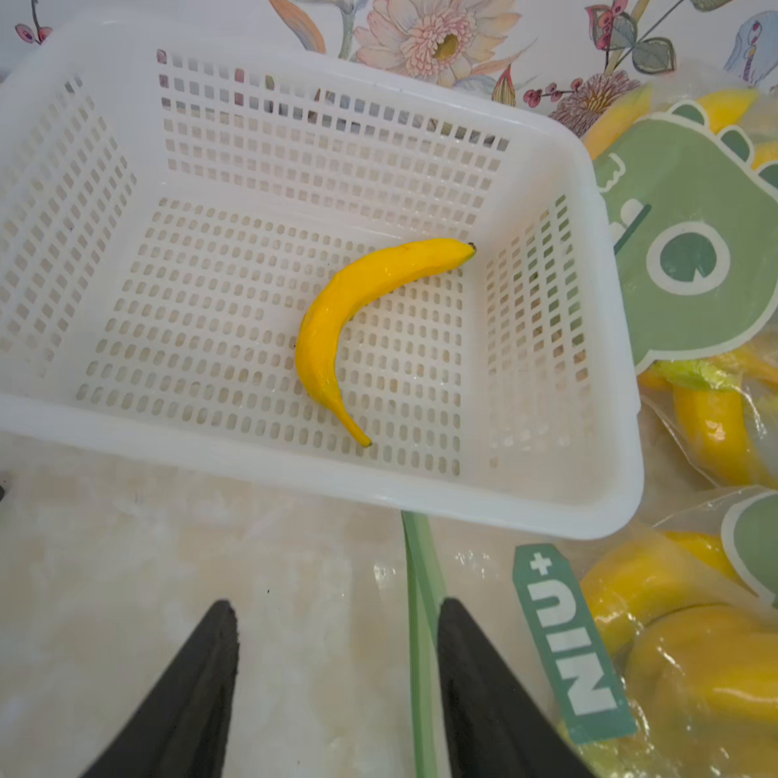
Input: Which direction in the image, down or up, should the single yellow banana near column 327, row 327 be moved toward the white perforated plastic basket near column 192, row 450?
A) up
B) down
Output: B)
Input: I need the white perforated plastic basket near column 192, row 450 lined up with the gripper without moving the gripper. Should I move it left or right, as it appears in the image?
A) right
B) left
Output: A)
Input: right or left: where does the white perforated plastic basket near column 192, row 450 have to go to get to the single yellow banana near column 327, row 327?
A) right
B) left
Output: A)
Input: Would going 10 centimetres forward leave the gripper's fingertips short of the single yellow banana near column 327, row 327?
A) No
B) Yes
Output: B)
